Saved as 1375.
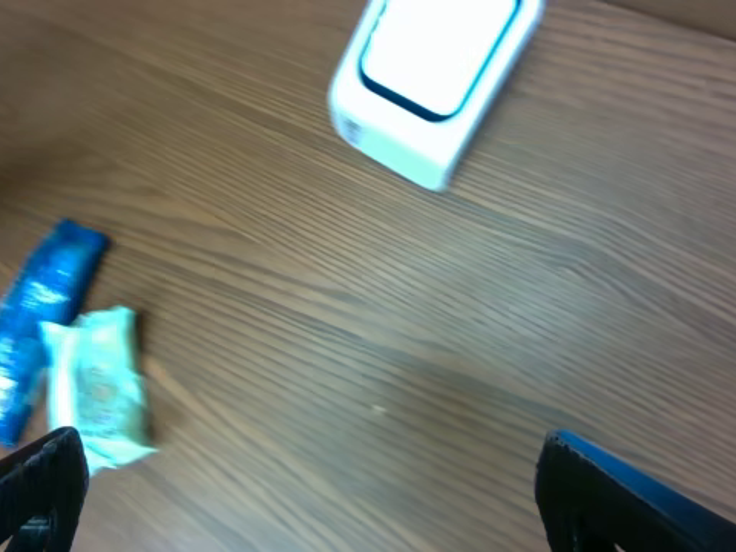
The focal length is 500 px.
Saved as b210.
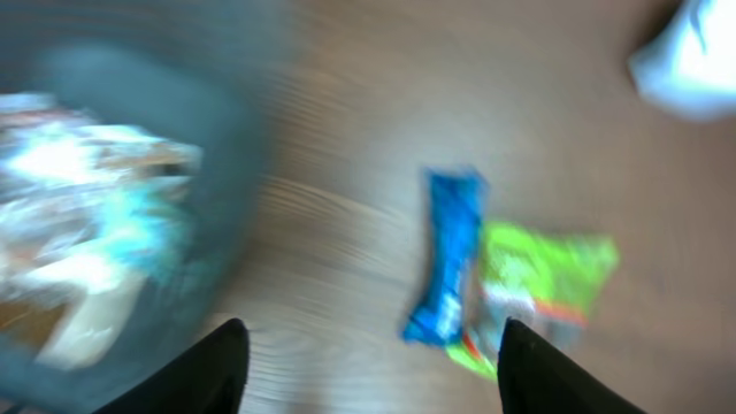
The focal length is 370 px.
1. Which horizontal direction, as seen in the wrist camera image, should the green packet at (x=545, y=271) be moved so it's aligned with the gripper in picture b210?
Left.
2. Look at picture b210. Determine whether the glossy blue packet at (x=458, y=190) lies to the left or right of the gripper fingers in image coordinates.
Right.
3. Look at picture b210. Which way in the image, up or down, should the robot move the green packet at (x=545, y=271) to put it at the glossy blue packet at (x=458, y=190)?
Up.
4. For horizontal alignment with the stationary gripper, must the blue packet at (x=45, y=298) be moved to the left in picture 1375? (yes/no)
No.
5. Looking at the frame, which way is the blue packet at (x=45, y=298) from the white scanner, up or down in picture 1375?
Down.
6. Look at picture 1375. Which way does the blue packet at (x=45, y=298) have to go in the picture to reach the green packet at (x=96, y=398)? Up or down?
Down.
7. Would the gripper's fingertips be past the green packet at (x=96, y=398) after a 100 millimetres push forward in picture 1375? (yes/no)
No.
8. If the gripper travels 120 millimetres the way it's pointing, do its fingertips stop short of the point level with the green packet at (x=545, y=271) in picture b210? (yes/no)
Yes.
